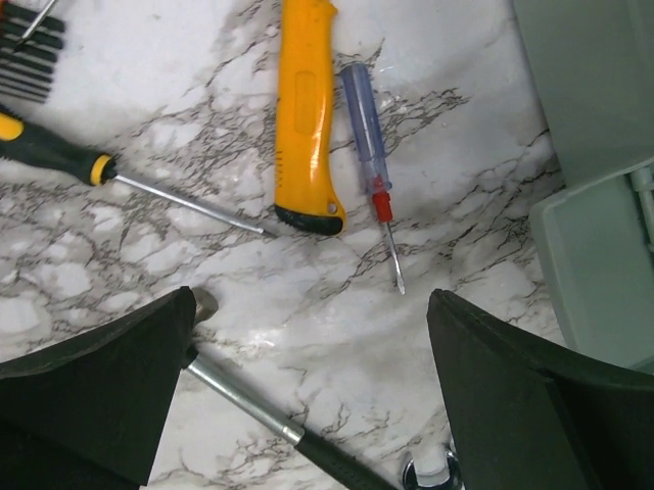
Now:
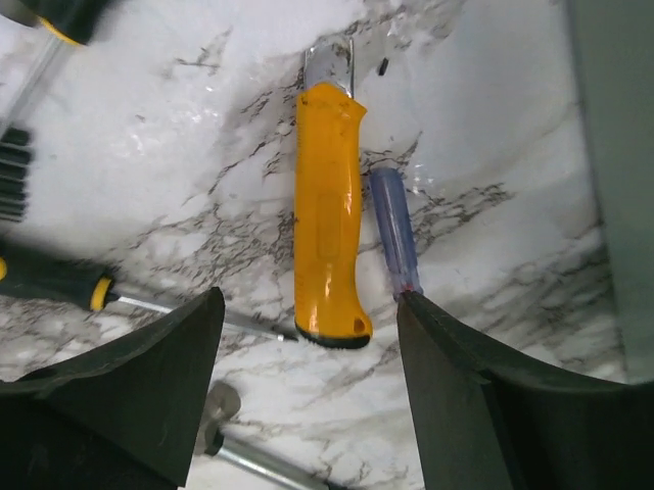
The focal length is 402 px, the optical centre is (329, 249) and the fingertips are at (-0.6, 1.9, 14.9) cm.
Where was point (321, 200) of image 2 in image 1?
[298, 77]
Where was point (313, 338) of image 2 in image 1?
[289, 218]
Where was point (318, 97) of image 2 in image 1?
out of view
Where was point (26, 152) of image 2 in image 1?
[59, 41]
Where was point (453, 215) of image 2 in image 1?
[415, 117]
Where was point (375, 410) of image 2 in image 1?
[353, 334]
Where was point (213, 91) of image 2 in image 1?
out of view
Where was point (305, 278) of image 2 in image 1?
[284, 152]
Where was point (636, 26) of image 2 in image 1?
out of view
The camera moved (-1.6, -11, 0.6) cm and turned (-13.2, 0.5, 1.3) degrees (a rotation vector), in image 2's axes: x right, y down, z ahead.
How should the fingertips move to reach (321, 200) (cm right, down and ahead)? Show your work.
Same point in image 1: (298, 77)
Lens distortion: small
Without the rotation = (298, 77) rotated by (13.2, -0.5, -1.3) degrees = (284, -46)
Disparity in y = -46 − 200 = -246 px
Pixels from centre = -46 − 249 = -295 px
Depth = (focal length × move down − pixels from centre × move ahead) / disparity = (402 × (-11) − (-295) × 0.6) / (-246) = (-4422 − (-177)) / (-246) = -4245 / (-246) = 17.3 cm
Right of the camera = (x − centre x) × depth / focal length = (321 − 329) × 17.3 / 402 = -0.3 cm
Down from the camera = (y − centre y) × depth / focal length = (200 − 249) × 17.3 / 402 = -2.1 cm
Offset = (right, down, depth) − fingertips = (-0.3, -2.1, 17.3) − (-0.6, 1.9, 14.9) = (0.3, -4.0, 2.4) cm
Is that point where the fingertips would close? no
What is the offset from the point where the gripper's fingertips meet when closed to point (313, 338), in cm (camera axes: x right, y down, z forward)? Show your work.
Same point in image 1: (289, 218)
Lens distortion: small
Without the rotation = (289, 218) rotated by (13.2, -0.5, -1.3) degrees = (282, 122)
Disparity in y = 122 − 338 = -216 px
Pixels from centre = 122 − 249 = -127 px
Depth = (focal length × move down − pixels from centre × move ahead) / disparity = (402 × (-11) − (-127) × 0.6) / (-216) = (-4422 − (-76.2)) / (-216) = -4345.8 / (-216) = 20.1 cm
Right of the camera = (x − centre x) × depth / focal length = (313 − 329) × 20.1 / 402 = -0.8 cm
Down from the camera = (y − centre y) × depth / focal length = (338 − 249) × 20.1 / 402 = 4.5 cm
Offset = (right, down, depth) − fingertips = (-0.8, 4.5, 20.1) − (-0.6, 1.9, 14.9) = (-0.2, 2.6, 5.2) cm
Is that point where the fingertips would close? no
